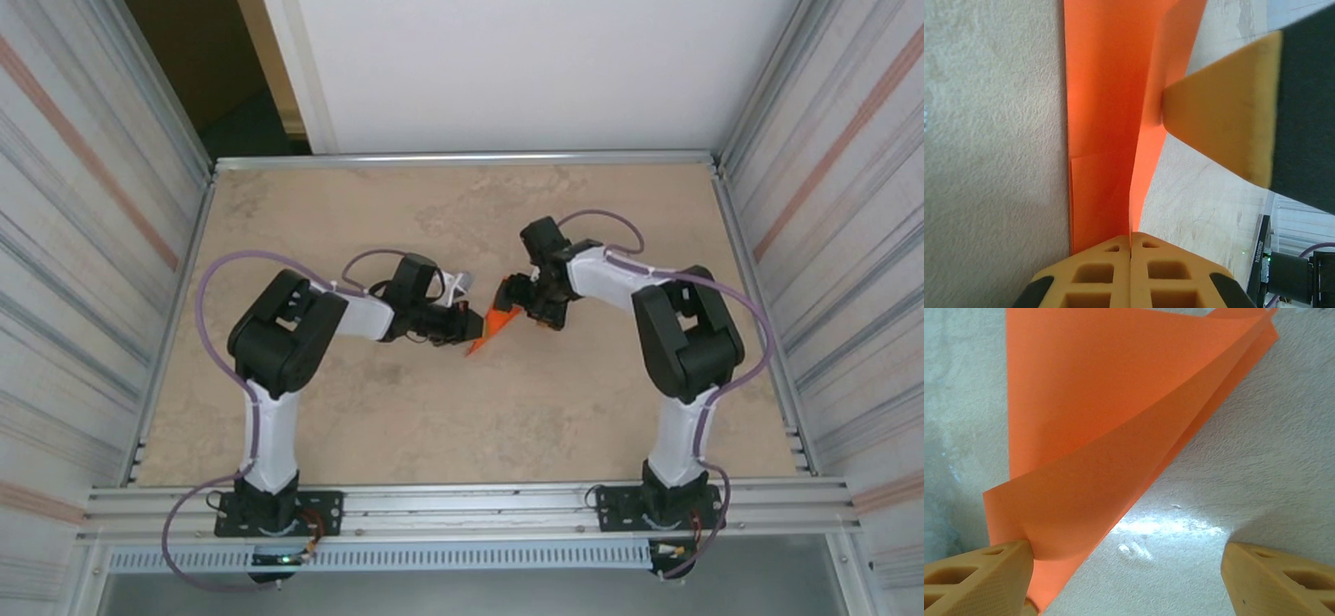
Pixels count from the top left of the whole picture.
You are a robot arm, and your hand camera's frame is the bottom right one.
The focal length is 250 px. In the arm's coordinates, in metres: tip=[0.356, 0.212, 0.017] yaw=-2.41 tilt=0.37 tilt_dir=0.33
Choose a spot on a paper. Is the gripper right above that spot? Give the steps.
Paper: at (1117, 417)
Where the gripper would land: (1137, 537)
Offset right in the image ≈ -0.006 m
Offset up in the image ≈ 0.049 m
Image right, in the arm's axes = (cos(yaw), sin(yaw)) = (cos(-2.41), sin(-2.41)) = (-0.744, -0.668)
Image up, in the arm's axes = (-sin(yaw), cos(yaw)) = (0.668, -0.744)
Move = offset right × image right + offset up × image up = -0.006 × (-0.744, -0.668) + 0.049 × (0.668, -0.744) = (0.037, -0.032) m
Goal = tip + move = (0.356, 0.212) + (0.037, -0.032) = (0.393, 0.180) m
Length of the move = √(0.037² + (-0.032)²) = 0.049 m
Lined up (within 0.02 m)? 0.049 ≥ 0.02, so no
